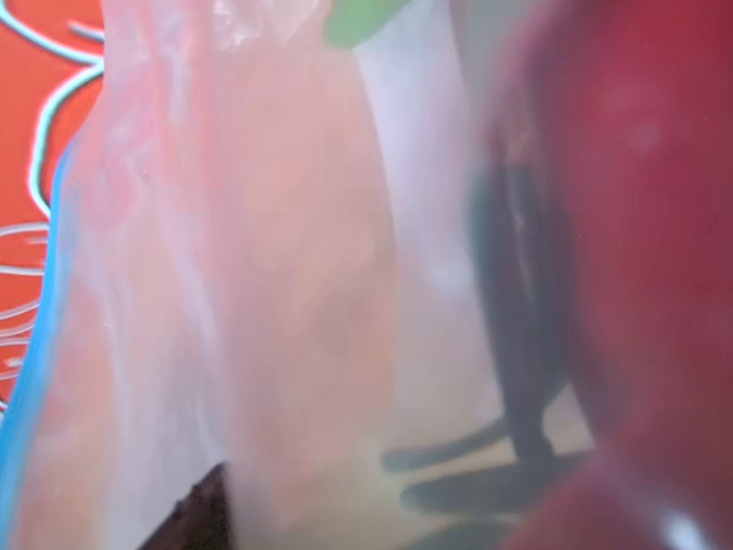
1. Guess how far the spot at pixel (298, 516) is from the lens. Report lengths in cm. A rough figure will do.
Close to 9 centimeters.
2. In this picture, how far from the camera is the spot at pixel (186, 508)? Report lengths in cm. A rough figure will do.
About 8 centimeters from the camera.
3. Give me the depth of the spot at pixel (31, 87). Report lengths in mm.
Estimated at 327 millimeters.
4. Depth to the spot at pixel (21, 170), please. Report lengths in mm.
I'd estimate 382 millimeters.
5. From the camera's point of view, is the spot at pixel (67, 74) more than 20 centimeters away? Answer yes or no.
Yes
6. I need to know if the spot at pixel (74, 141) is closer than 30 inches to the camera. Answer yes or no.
Yes
